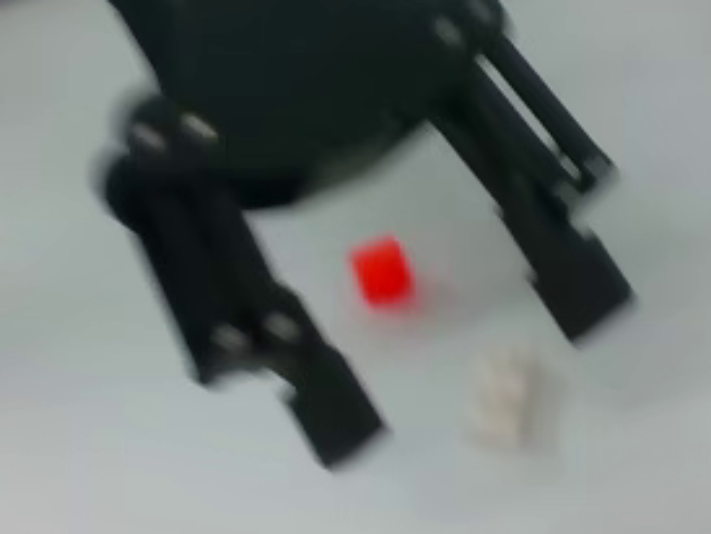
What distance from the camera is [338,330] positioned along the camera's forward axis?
1.591 feet

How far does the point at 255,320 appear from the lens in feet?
1.02

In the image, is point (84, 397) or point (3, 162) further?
point (3, 162)

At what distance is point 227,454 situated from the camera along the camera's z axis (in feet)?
1.50

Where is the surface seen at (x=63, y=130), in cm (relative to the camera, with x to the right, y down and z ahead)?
(-11.4, -5.3, 61.0)

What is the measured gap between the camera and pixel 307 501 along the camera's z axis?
436mm

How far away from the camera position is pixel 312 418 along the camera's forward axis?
1.051ft

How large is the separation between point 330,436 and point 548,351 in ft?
0.48

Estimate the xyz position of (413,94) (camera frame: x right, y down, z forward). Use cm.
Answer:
(1.3, -3.7, 33.6)

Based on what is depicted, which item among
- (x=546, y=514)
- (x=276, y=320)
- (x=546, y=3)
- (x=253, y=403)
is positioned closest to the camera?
(x=276, y=320)

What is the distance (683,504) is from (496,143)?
0.12 meters

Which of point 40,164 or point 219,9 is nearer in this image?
point 219,9

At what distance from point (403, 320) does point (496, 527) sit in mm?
88

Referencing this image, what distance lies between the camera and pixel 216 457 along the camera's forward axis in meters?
0.46

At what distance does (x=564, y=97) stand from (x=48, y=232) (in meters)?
0.19

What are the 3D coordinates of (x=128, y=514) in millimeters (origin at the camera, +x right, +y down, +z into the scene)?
(-65, 71, 448)

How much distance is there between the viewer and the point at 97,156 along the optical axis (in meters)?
0.59

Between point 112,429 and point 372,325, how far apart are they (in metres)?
0.09

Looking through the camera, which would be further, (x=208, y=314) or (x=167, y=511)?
(x=167, y=511)

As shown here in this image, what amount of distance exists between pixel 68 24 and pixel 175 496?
28.9 centimetres

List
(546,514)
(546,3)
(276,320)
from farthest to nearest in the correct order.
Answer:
(546,3)
(546,514)
(276,320)

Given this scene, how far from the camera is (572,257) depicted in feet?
1.16

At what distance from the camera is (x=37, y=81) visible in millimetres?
642
